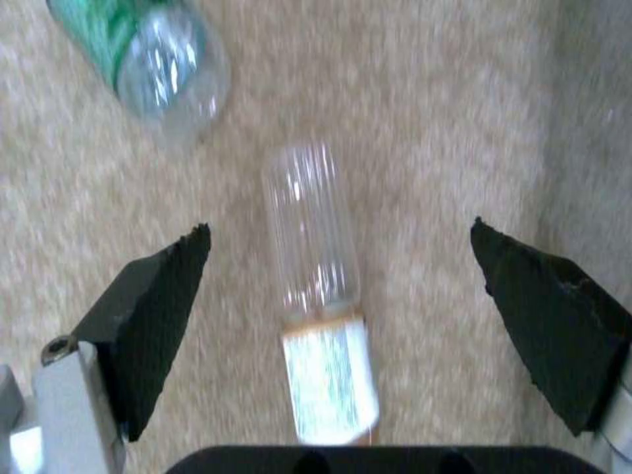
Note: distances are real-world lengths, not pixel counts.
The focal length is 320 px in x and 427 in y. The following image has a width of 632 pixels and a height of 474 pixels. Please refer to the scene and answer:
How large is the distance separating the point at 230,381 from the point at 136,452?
6.3 centimetres

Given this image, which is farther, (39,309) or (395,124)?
(395,124)

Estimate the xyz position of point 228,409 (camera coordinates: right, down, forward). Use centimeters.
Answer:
(-5.9, 8.5, 21.5)

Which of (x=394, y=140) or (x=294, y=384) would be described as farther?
(x=394, y=140)

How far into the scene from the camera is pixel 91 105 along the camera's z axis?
210mm

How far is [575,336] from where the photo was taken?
3.11 inches

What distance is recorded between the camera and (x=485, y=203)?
279 millimetres

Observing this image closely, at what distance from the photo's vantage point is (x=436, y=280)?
0.261 metres

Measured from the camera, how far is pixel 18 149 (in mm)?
198

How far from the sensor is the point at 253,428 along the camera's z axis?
216mm

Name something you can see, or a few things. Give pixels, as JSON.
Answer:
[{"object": "clear plastic bottle", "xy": [316, 263]}]

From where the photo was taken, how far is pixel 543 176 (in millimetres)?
294

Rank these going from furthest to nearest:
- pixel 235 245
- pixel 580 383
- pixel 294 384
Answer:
1. pixel 235 245
2. pixel 294 384
3. pixel 580 383

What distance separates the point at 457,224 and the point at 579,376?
0.203 metres

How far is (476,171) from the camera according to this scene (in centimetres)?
27.9

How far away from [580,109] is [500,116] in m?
0.090

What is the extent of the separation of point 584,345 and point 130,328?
4.21 inches

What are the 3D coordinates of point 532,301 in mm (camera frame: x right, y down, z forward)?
(62, 13, 92)
